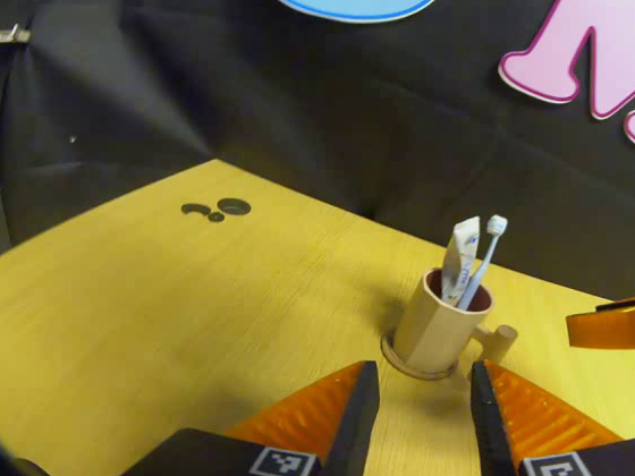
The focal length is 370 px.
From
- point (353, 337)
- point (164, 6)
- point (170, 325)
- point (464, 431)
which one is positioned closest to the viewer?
point (464, 431)

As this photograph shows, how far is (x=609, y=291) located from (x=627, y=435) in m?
0.39

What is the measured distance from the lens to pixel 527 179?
0.47 meters

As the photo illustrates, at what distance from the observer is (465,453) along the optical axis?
0.25 m

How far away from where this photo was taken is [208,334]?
1.087 ft

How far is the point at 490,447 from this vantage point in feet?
0.26

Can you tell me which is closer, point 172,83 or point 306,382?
point 306,382

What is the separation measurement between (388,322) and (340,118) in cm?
34.3

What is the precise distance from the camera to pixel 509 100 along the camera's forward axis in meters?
0.41

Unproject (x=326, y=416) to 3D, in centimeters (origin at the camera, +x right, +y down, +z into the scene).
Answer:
(-0.2, 6.8, 11.0)

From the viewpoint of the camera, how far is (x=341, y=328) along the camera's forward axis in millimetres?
382

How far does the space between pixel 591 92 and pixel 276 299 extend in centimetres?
50.8

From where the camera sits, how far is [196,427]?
240 millimetres

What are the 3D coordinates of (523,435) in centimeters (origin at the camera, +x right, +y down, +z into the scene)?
(5.5, 7.1, 8.2)

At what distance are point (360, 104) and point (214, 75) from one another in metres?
0.26

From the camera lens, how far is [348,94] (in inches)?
19.41

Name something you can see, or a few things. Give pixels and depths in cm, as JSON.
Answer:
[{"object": "white toothpaste tube", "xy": [459, 261], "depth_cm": 31.1}, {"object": "round coaster", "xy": [400, 366], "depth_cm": 34.0}, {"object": "beige cup", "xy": [434, 330], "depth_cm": 31.1}]

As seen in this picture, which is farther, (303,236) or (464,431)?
(303,236)
